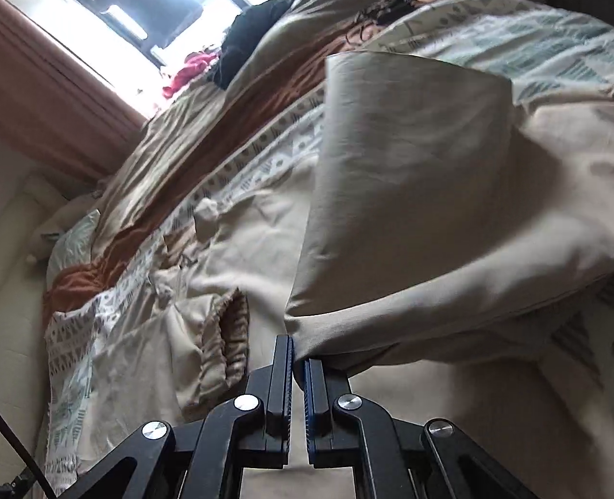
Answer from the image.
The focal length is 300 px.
(1) Which of pixel column 78, row 184 and pixel column 270, row 320 is at the greater distance from the camera? Reply in plain English.
Solution: Pixel column 78, row 184 is more distant.
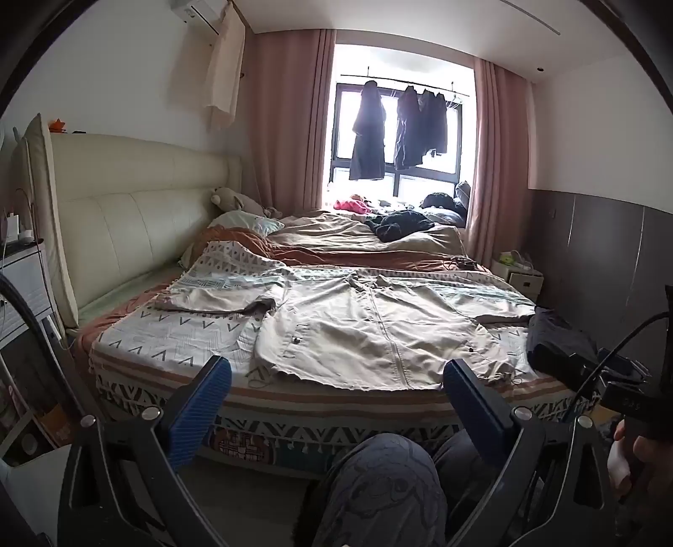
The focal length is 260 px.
(2) Which of pixel column 507, row 109 and pixel column 535, row 195 is at the greater distance from the camera? Reply in plain English.
Solution: Pixel column 535, row 195 is more distant.
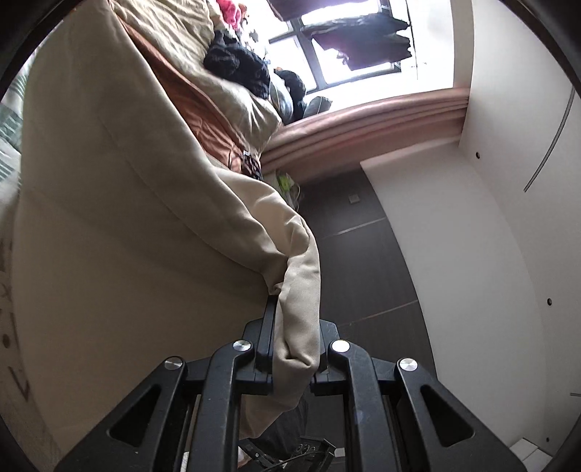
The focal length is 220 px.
(3) Which of pixel column 263, row 324 and pixel column 359, row 112 is at the greater distance from the camera? Reply in plain English.
Solution: Pixel column 359, row 112 is more distant.
